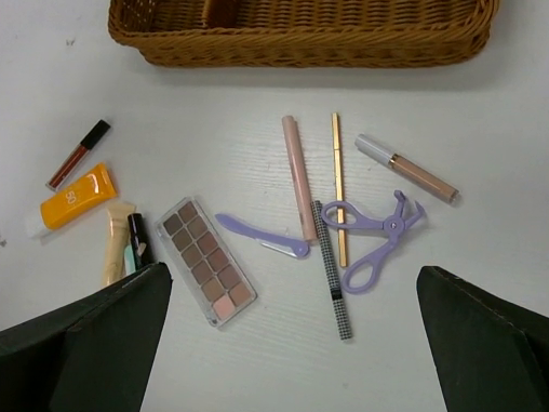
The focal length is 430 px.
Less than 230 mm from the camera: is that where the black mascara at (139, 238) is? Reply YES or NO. NO
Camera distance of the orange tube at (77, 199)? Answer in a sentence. Its depth is about 484 mm.
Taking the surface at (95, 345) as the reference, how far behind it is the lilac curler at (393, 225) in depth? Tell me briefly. Just about 267 mm.
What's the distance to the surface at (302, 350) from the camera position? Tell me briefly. Looks like 378 mm.
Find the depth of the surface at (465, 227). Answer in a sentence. It's about 359 mm away.
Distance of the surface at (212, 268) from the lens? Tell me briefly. Maybe 424 mm.
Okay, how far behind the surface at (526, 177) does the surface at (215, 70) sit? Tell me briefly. Just about 133 mm.
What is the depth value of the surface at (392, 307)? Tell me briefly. Maybe 362 mm.
